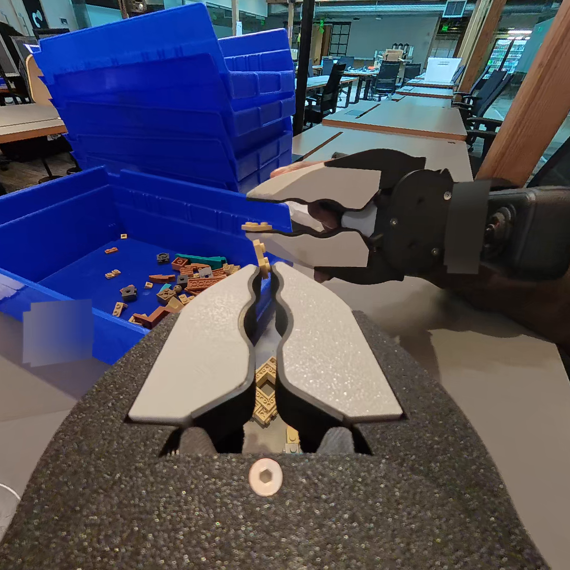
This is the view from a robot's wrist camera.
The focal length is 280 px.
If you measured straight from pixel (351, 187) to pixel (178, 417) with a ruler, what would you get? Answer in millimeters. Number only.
179
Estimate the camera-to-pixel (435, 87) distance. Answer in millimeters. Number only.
4603
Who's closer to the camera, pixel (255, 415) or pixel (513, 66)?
pixel (255, 415)
